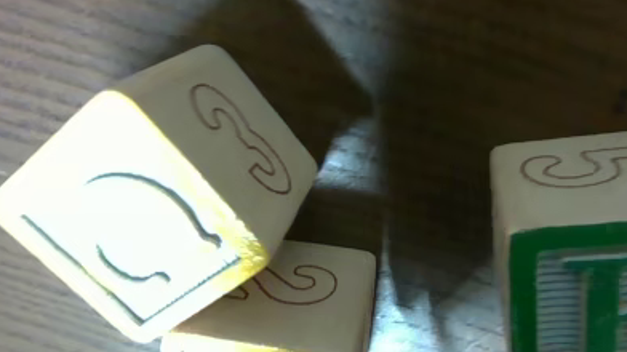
the wooden block at (152, 199) how wide
I need it in millimeters. Just the number.
=> 41
